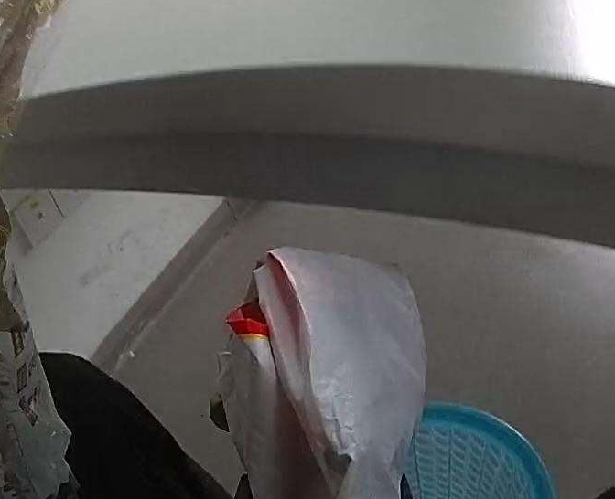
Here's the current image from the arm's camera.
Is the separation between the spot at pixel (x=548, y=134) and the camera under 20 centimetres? Yes.
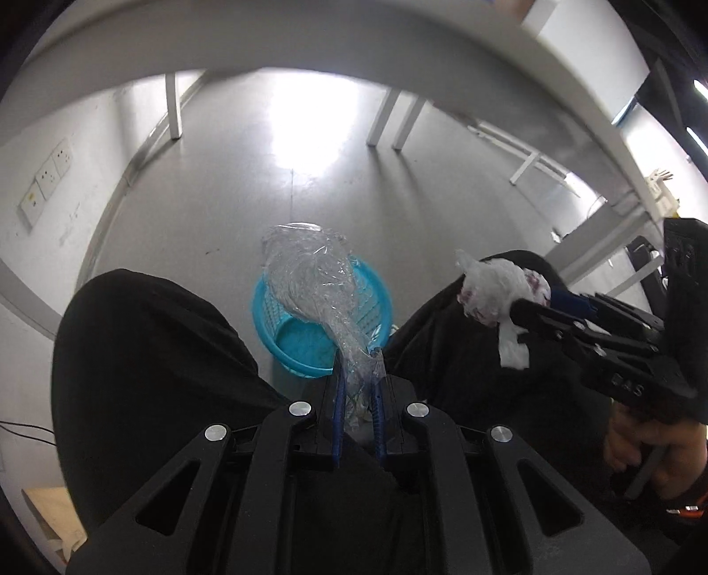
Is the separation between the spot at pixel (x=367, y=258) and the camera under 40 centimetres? No.
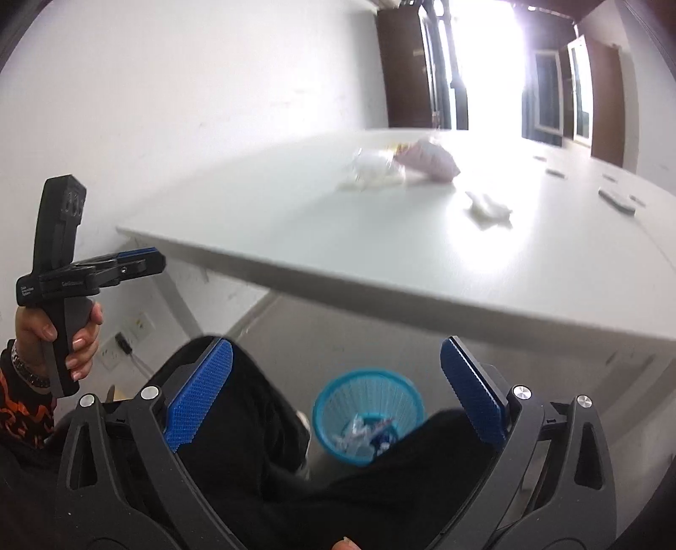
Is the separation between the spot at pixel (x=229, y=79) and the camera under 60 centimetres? No.
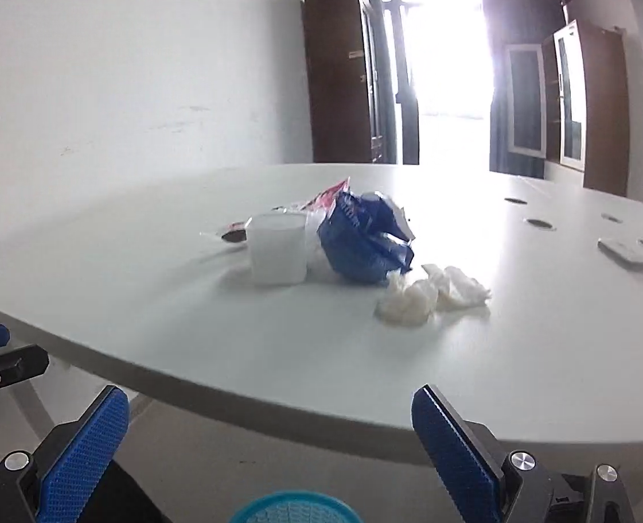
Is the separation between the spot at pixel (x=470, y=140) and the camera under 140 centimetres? No.
